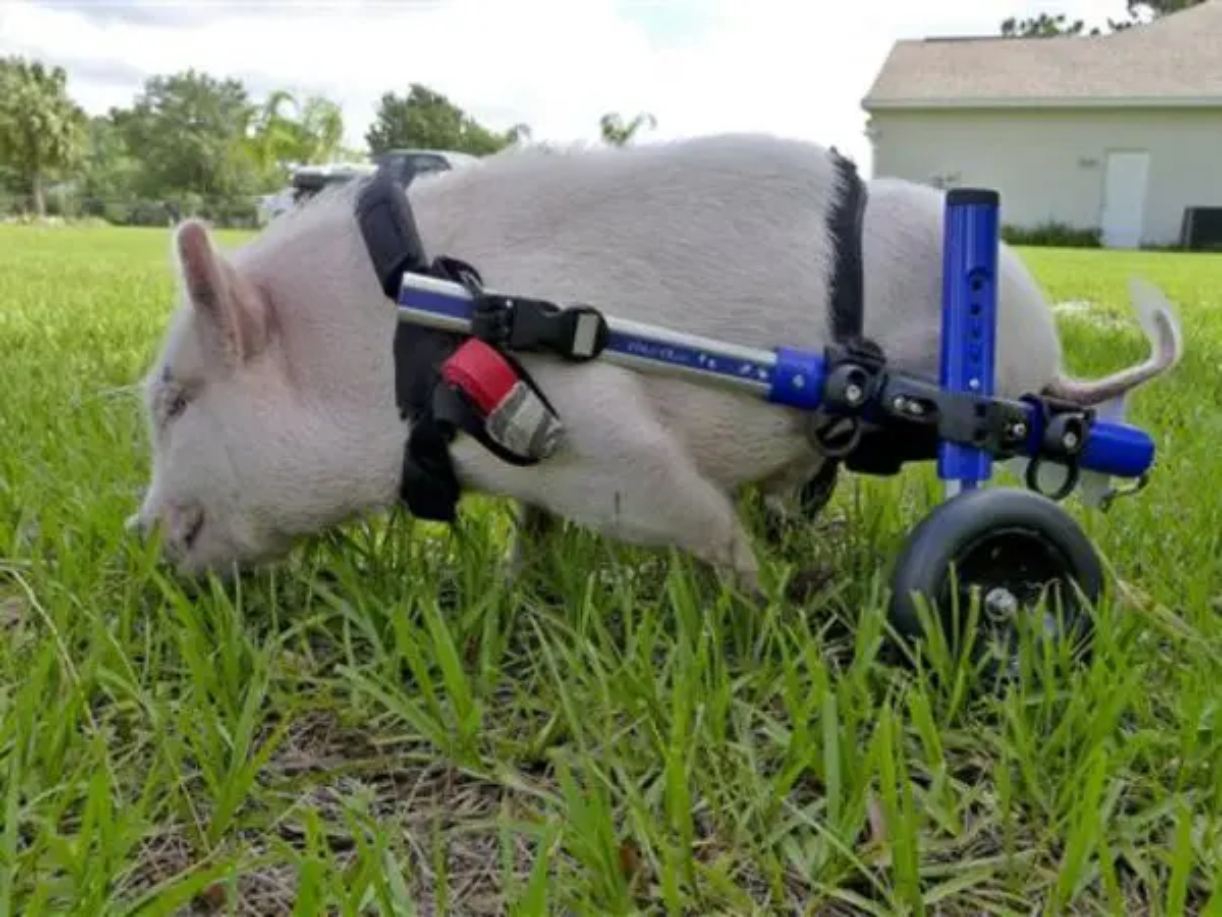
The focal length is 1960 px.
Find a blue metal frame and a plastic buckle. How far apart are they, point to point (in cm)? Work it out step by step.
Blue metal frame: at (807, 367), depth ≈ 106.2 cm
Plastic buckle: at (540, 327), depth ≈ 104.5 cm
Offset across the image ≈ 14.6 cm
Depth offset = 106.2 - 104.5 = 1.7 cm
Straight-line distance = sqrt(offset across the image^2 + depth offset^2) = sqrt(14.6^2 + 1.7^2) = 14.7 cm
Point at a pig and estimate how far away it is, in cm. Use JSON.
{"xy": [561, 233], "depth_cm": 110.4}
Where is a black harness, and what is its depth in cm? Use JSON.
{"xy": [581, 345], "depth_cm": 104.6}
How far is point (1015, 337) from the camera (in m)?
1.14
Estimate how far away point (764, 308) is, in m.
1.09
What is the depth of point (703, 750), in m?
0.97
